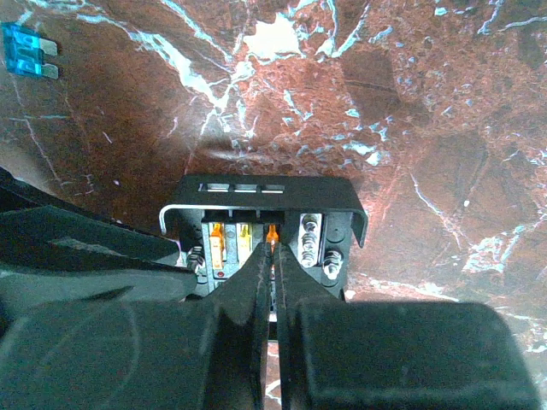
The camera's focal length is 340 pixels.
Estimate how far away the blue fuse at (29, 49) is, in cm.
12.8
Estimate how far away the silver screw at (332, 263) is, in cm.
16.4
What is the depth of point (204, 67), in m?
0.14
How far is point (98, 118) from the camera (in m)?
0.15
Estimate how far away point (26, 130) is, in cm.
15.5
